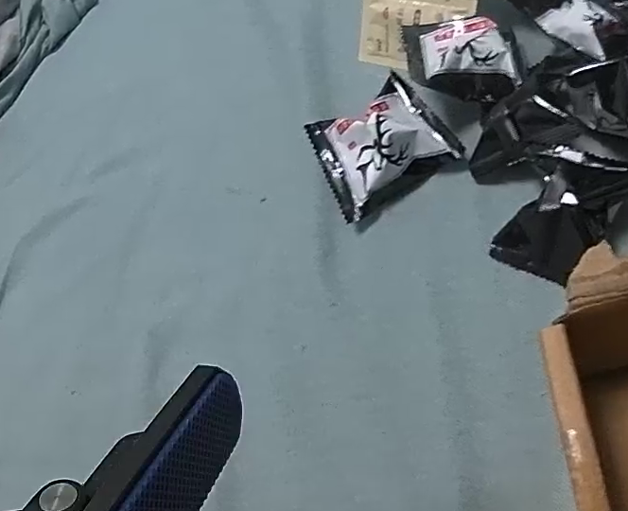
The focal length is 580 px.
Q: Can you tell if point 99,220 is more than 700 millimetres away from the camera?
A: No
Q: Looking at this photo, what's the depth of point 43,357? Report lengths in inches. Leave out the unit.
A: 14
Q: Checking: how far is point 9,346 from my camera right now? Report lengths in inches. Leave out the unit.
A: 15
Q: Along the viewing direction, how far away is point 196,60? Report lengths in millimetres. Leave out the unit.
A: 419
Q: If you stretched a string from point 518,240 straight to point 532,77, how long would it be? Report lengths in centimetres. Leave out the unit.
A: 7
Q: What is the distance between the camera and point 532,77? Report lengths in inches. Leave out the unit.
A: 9
